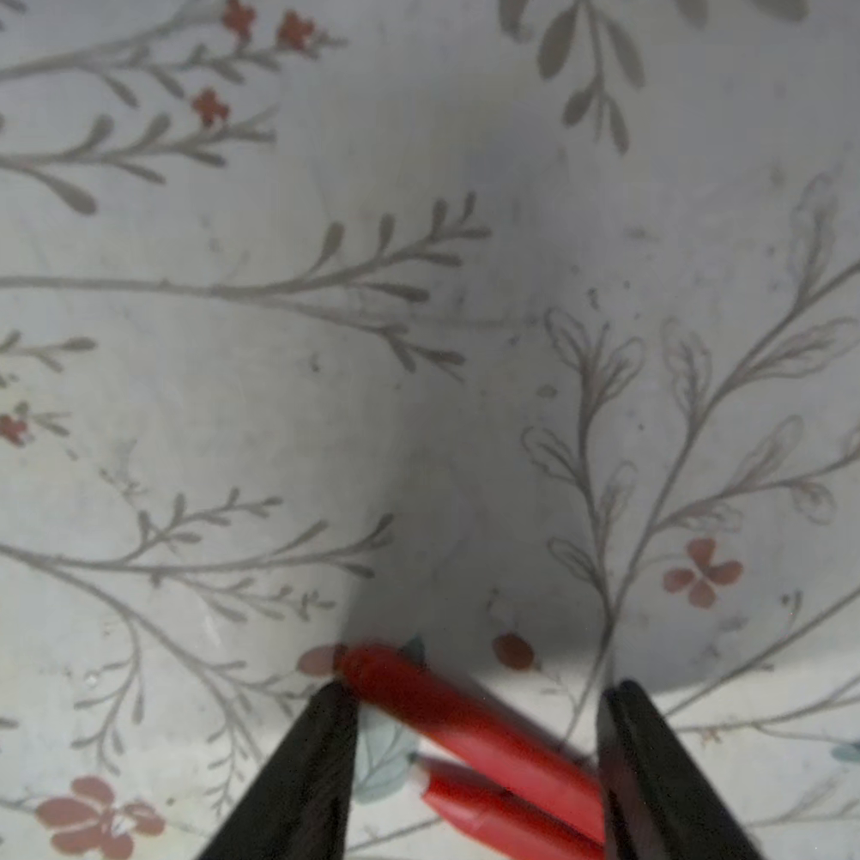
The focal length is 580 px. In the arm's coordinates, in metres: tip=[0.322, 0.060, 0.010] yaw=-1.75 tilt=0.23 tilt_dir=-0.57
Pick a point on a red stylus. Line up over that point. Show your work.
Red stylus: pixel (390, 683)
Where the gripper would land: (491, 707)
Error right in the image: about -0.016 m
Error up in the image: about 0.006 m
Image right, in the arm's axes = (cos(yaw), sin(yaw)) = (cos(-1.75), sin(-1.75)) = (-0.178, -0.984)
Image up, in the arm's axes = (-sin(yaw), cos(yaw)) = (0.984, -0.178)
Move = error right * image right + error up * image up = -0.016 * (-0.178, -0.984) + 0.006 * (0.984, -0.178) = (0.009, 0.015) m
Goal = tip + move = (0.322, 0.060) + (0.009, 0.015) = (0.331, 0.075) m
Distance to move = sqrt(0.009^2 + 0.015^2) = 0.017 m
Lined up already (within 0.02 m)? 0.017 < 0.02, so yes
